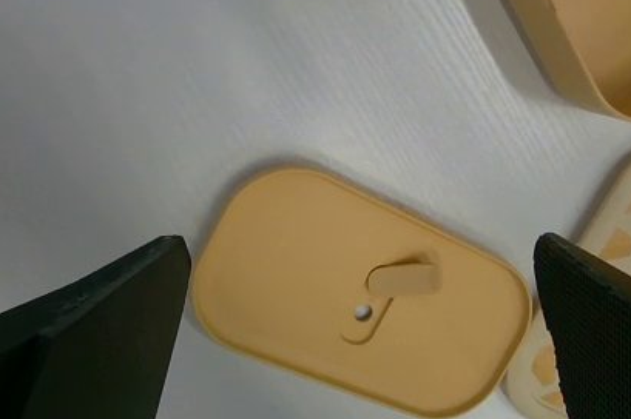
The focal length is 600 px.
Width-wise, the orange lid at (318, 281) comes in at 101 millimeters.
